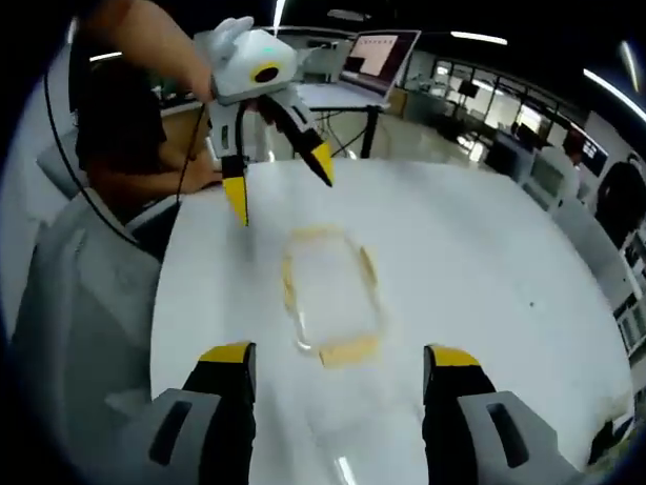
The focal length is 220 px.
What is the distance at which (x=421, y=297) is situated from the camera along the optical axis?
0.882ft

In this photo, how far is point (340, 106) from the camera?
45.6cm

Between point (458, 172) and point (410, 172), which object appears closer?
point (410, 172)

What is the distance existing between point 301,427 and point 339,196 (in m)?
0.372

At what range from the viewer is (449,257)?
0.326 meters

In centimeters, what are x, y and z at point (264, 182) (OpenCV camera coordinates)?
(-11.9, -12.2, 43.2)

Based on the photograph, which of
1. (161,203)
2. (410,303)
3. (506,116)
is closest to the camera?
(410,303)

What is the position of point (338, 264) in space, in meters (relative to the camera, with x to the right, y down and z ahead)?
(0.020, 0.030, 0.298)

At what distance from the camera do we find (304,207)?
14.95 inches

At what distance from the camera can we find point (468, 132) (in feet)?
12.091

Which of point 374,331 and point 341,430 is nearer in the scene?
point 341,430

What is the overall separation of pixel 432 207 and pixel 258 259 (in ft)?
1.171

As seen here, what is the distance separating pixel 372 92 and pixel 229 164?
0.498 m

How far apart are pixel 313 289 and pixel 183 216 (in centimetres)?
27.5

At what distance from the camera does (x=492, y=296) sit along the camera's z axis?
0.892 feet

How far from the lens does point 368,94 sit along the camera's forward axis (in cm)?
50.4

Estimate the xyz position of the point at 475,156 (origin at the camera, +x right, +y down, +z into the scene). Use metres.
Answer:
(2.970, -1.749, 3.416)

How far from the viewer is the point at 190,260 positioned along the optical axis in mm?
280

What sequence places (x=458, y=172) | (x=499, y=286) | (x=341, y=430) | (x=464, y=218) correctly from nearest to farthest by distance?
(x=341, y=430) → (x=499, y=286) → (x=464, y=218) → (x=458, y=172)

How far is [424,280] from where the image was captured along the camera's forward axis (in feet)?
0.948

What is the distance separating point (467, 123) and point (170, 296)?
5.507 metres

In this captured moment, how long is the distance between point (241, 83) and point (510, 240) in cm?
57.5

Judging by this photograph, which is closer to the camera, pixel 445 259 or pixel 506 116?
pixel 445 259
